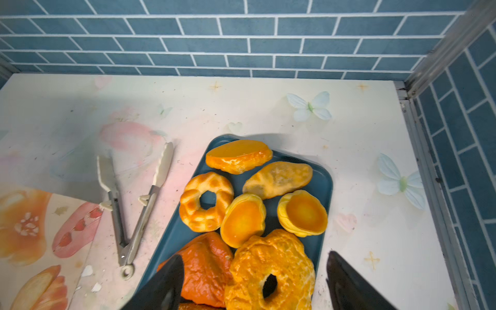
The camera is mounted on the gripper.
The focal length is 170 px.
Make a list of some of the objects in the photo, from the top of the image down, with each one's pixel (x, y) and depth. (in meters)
- orange-brown pastry: [238, 157], 0.312 m
- orange-brown pastry: [278, 178], 0.313 m
- orange-brown pastry: [300, 213], 0.276 m
- orange-brown pastry: [244, 218], 0.277 m
- donut: [198, 219], 0.310 m
- blue tray: [177, 234], 0.329 m
- metal tongs: [127, 249], 0.311 m
- donut: [280, 254], 0.256 m
- orange-brown pastry: [207, 260], 0.270 m

